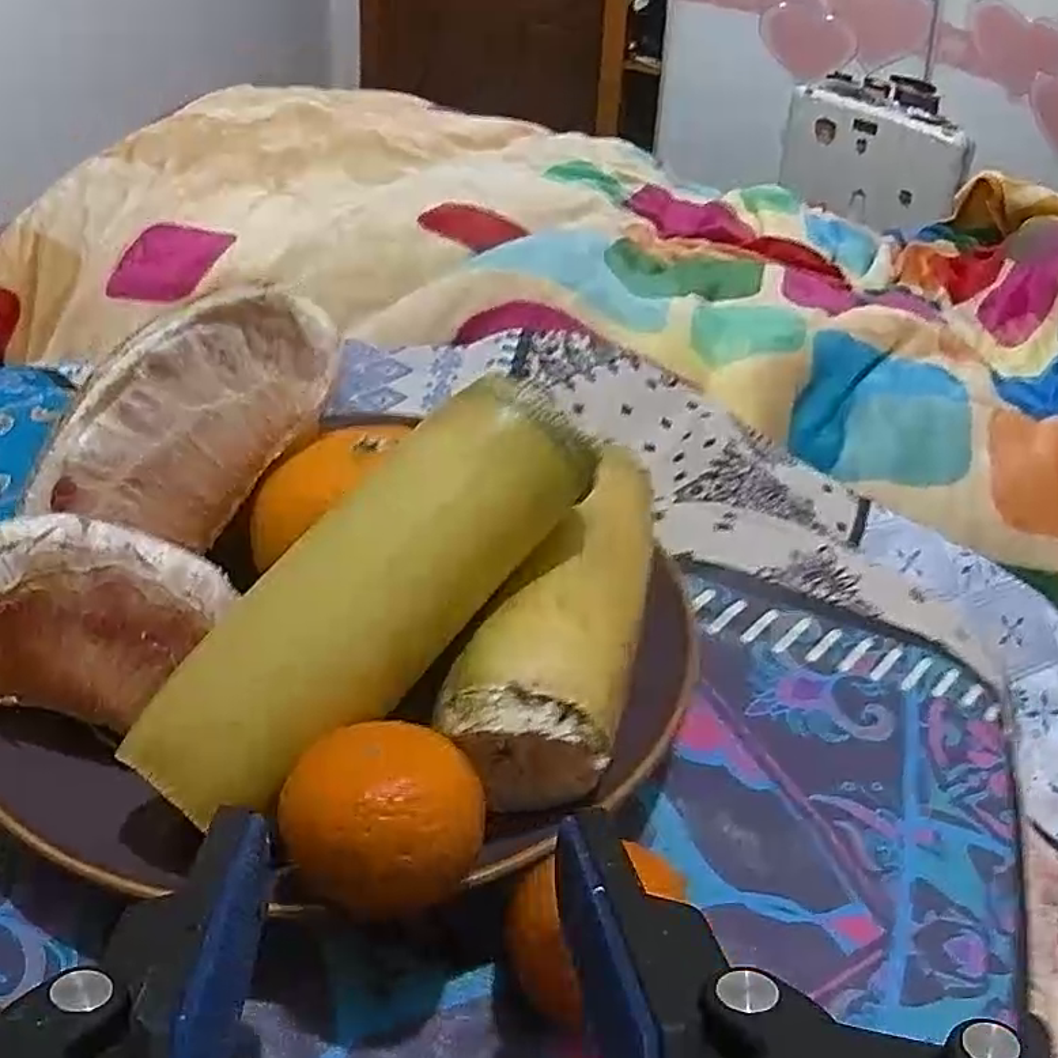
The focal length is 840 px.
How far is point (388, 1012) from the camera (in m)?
0.148
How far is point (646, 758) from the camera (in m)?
0.167
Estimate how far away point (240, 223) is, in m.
0.581
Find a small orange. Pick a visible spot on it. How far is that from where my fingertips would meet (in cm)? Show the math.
Where the fingertips would meet: pixel (412, 862), depth ≈ 12.9 cm
Small orange: pixel (380, 811), depth ≈ 12.8 cm
Forward = object depth - fingertip depth = 12.8 - 12.9 = -0.1 cm
Right of the fingertips ≈ -0.5 cm
Down from the fingertips ≈ -0.9 cm
Total distance = √(forward² + right² + down²) = √((-0.1)² + (-0.5)² + (-0.9)²) = 1.0 cm
